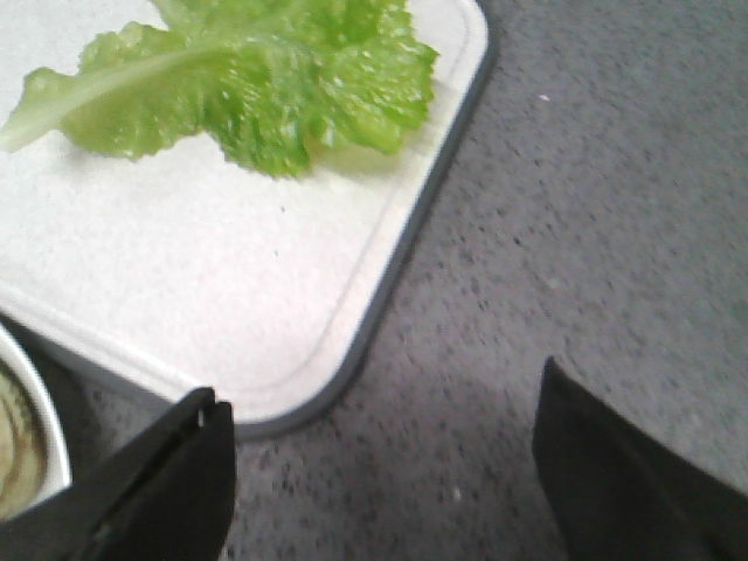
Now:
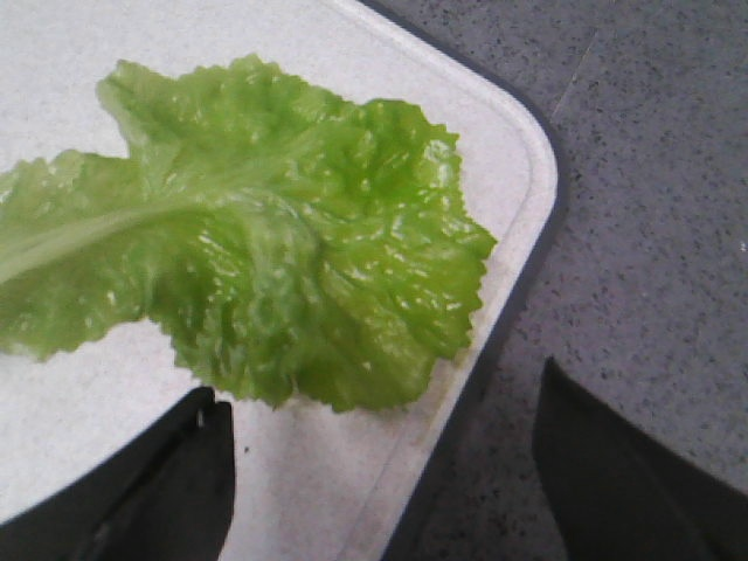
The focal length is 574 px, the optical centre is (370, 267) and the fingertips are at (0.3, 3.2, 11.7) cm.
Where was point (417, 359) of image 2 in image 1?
[392, 131]
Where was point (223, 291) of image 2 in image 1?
[250, 112]
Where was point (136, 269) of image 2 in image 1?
[188, 97]
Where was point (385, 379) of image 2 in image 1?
[371, 146]
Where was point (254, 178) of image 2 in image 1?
[262, 30]
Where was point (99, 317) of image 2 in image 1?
[168, 129]
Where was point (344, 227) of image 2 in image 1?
[329, 55]
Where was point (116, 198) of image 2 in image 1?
[168, 49]
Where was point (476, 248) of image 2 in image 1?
[424, 57]
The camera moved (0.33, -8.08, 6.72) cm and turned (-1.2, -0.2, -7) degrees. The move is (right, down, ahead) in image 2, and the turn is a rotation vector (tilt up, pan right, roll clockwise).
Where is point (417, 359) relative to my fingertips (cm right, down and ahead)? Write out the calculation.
Match in image 1: (392, 131)
Lens distortion: small
Corrected for the turn = (392, 131) rotated by (1.2, 0.2, 7) degrees = (411, 122)
Parallax in y = 122 - 359 = -237 px
Pixels from centre = 122 - 267 = -145 px
Depth = (focal length * move down - pixels from centre * move ahead) / parallax = (574 * (-8.08) - (-145) * 6.72) / (-237) = (-4637.92 - (-974.4)) / (-237) = -3663.52 / (-237) = 15.5 cm
Right of the camera = (x - centre x) * depth / focal length = (417 - 370) * 15.5 / 574 = 1.3 cm
Down from the camera = (y - centre y) * depth / focal length = (359 - 267) * 15.5 / 574 = 2.5 cm
Offset = (right, down, depth) - fingertips = (1.3, 2.5, 15.5) - (0.3, 3.2, 11.7) = (1.0, -0.7, 3.8) cm
If I closed now, would that point be between the fingertips? no
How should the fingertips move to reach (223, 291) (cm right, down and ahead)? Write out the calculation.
Match in image 1: (250, 112)
Lens distortion: small
Corrected for the turn = (250, 112) rotated by (1.2, 0.2, 7) degrees = (272, 86)
Parallax in y = 86 - 291 = -205 px
Pixels from centre = 86 - 267 = -181 px
Depth = (focal length * move down - pixels from centre * move ahead) / parallax = (574 * (-8.08) - (-181) * 6.72) / (-205) = (-4637.92 - (-1216.32)) / (-205) = -3421.6 / (-205) = 16.7 cm
Right of the camera = (x - centre x) * depth / focal length = (223 - 370) * 16.7 / 574 = -4.3 cm
Down from the camera = (y - centre y) * depth / focal length = (291 - 267) * 16.7 / 574 = 0.7 cm
Offset = (right, down, depth) - fingertips = (-4.3, 0.7, 16.7) - (0.3, 3.2, 11.7) = (-4.6, -2.5, 5.0) cm
If I closed now, would that point be between the fingertips? no
